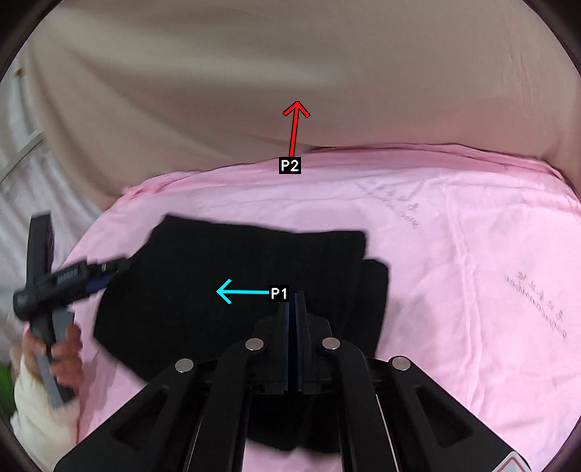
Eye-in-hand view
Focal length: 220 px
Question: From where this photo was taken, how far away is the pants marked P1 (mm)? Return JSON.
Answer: {"estimate_mm": 208}

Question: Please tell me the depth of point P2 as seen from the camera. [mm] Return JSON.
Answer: {"estimate_mm": 231}

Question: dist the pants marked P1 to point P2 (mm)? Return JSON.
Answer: {"estimate_mm": 229}

